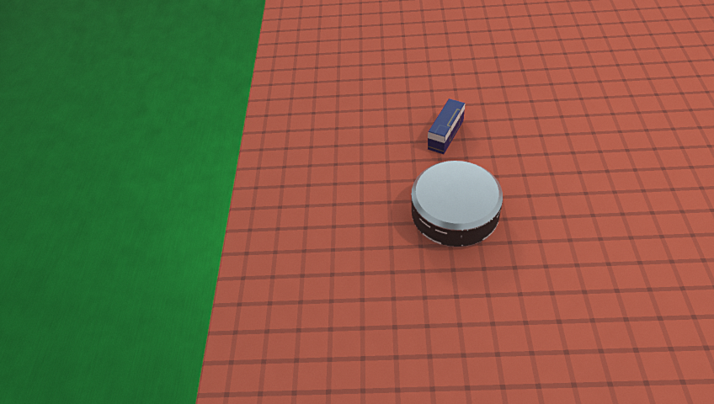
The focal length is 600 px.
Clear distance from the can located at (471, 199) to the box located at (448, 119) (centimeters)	3.8
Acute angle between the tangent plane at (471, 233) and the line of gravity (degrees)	0
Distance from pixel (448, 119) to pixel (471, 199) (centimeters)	11.7
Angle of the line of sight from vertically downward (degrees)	40
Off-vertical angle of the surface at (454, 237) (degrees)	0
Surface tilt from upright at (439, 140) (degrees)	1
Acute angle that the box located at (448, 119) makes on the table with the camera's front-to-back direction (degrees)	33
